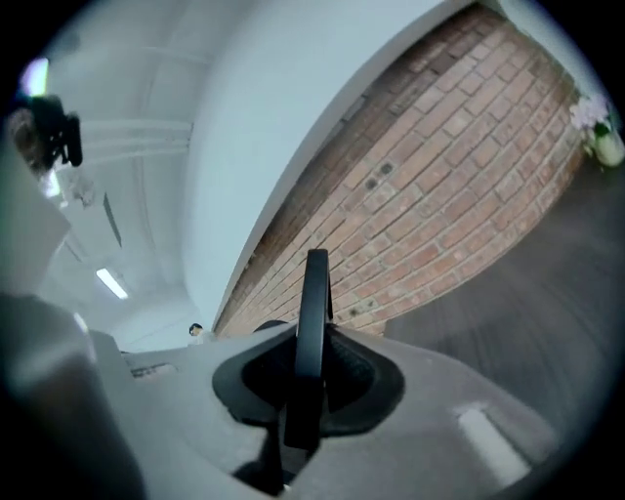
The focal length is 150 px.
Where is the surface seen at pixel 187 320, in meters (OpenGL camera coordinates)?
(-3.153, -1.800, -2.815)

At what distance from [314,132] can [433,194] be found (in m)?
0.42

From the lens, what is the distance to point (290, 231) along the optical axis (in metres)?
0.72

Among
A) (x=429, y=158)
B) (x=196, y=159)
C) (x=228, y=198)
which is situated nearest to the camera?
(x=429, y=158)

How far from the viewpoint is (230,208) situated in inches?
29.00

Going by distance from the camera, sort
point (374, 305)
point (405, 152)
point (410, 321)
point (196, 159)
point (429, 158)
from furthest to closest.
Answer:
point (196, 159), point (374, 305), point (410, 321), point (405, 152), point (429, 158)

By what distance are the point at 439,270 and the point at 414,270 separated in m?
0.09

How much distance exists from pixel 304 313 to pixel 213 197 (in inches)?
42.22

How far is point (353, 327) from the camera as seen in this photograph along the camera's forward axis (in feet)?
2.10

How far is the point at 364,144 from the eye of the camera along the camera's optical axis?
1.422ft

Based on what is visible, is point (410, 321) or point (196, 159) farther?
point (196, 159)

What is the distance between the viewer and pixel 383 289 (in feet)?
1.72

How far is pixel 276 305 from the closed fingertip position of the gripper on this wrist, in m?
0.94

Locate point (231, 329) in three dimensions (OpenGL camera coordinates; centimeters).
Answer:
(-118.1, -116.3, -181.6)

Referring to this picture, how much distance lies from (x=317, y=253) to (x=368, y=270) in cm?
48.5

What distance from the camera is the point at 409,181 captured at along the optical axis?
0.39m

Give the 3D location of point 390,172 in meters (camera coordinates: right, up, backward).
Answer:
(0.248, 0.250, -0.419)

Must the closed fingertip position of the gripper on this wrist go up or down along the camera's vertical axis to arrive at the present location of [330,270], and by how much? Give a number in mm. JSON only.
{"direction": "down", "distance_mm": 39}

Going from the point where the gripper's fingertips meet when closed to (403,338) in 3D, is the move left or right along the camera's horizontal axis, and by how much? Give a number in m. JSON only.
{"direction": "right", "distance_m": 0.282}

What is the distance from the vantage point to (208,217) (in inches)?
37.67

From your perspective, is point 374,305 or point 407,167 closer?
point 407,167

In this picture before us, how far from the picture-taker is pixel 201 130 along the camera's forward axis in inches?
31.50

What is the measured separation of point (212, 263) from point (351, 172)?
1.26m

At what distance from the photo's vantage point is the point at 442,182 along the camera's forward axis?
0.34 m

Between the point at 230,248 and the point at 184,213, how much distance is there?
1269mm

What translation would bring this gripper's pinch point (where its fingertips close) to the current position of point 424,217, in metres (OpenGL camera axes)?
(0.353, 0.153, -0.289)

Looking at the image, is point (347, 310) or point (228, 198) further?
point (228, 198)
